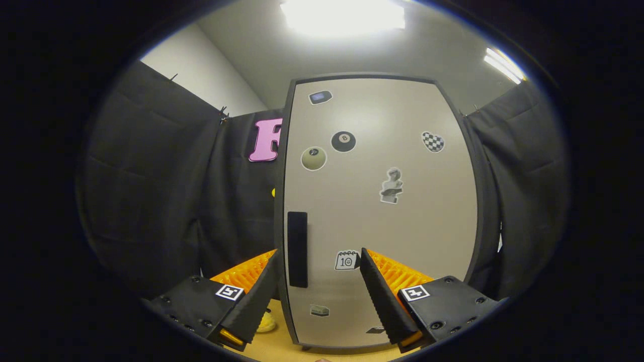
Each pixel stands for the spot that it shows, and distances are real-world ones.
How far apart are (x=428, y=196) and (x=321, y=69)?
2137 mm

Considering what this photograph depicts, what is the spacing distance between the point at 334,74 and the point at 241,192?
0.71m

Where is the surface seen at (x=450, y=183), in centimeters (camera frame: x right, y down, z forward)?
(21.6, -0.3, 21.1)

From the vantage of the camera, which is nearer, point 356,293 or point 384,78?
point 356,293

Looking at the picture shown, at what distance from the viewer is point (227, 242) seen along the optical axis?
0.74 metres

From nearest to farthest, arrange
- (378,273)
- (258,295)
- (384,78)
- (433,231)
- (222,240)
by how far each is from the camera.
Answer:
1. (258,295)
2. (378,273)
3. (433,231)
4. (384,78)
5. (222,240)

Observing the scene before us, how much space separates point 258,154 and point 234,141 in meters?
0.24

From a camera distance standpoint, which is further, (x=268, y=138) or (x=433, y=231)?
(x=268, y=138)

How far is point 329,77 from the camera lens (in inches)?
12.25

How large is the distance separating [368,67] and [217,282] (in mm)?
2349

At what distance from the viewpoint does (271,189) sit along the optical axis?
2.436ft

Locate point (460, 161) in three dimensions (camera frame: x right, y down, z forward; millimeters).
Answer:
(251, -49, 211)

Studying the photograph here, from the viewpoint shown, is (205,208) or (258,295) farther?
(205,208)

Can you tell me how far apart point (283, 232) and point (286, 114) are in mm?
259

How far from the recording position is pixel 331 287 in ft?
0.71

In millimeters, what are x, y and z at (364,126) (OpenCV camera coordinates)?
(73, -118, 264)

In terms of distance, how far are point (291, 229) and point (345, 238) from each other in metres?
0.08

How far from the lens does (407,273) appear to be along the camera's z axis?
0.09 metres

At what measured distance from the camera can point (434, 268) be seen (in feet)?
0.61

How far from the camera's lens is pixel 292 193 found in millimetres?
260

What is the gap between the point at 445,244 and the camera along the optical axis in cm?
19.3

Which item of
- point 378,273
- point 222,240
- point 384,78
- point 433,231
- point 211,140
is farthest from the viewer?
point 211,140

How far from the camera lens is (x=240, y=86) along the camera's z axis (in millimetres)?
1554
